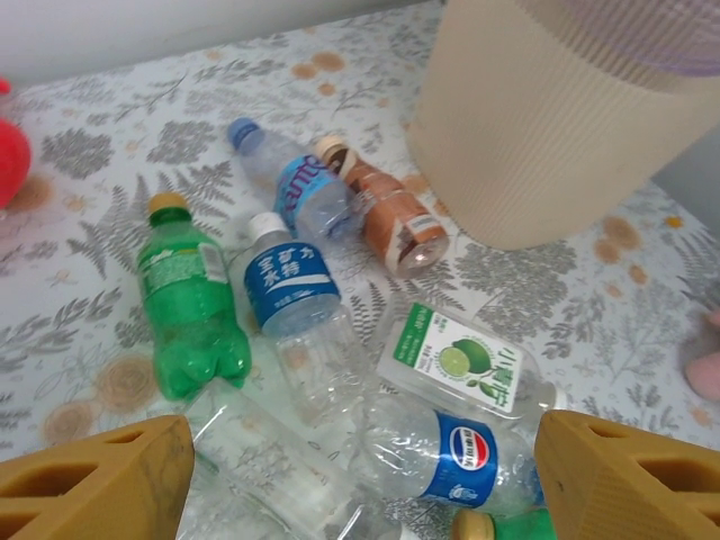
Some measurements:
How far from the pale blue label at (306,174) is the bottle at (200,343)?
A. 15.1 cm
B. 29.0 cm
A
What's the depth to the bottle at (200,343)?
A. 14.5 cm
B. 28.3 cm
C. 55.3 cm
B
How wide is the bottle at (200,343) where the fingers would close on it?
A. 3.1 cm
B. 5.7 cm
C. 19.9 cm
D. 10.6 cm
B
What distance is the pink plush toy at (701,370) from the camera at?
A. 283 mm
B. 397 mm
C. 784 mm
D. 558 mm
B
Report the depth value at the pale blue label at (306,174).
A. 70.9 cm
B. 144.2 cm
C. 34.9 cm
C
